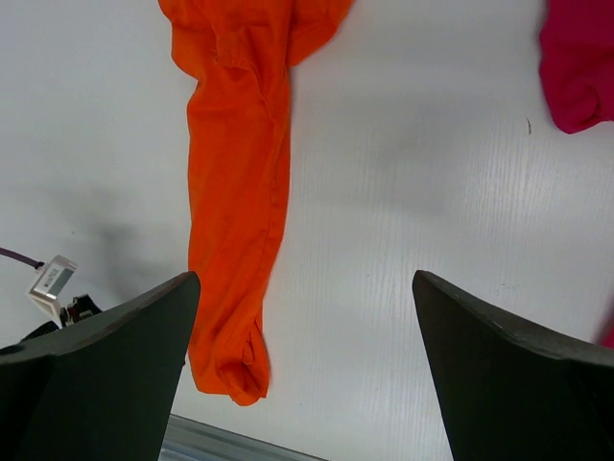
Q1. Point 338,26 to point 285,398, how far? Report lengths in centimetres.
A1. 42.0 centimetres

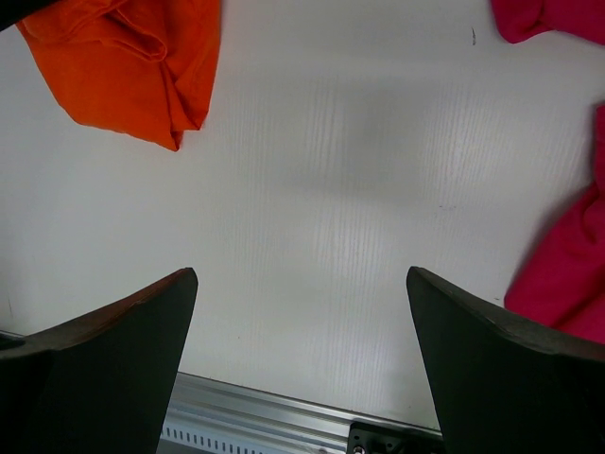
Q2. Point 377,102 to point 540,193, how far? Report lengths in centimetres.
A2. 16.6 centimetres

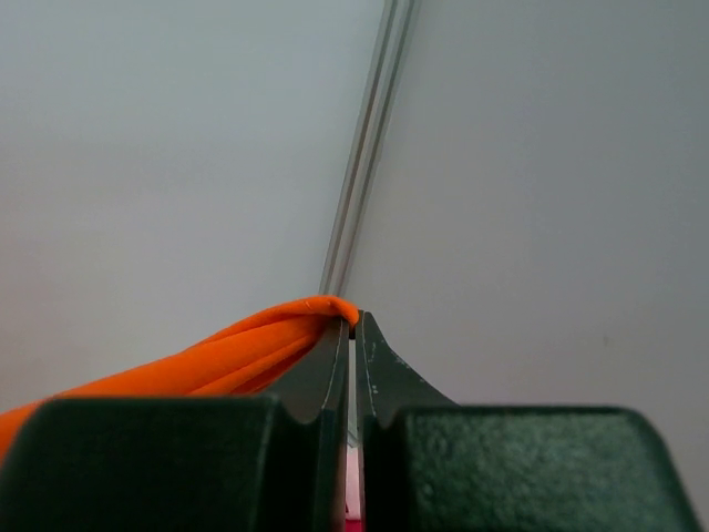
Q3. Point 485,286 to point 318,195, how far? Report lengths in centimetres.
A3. 25.7 centimetres

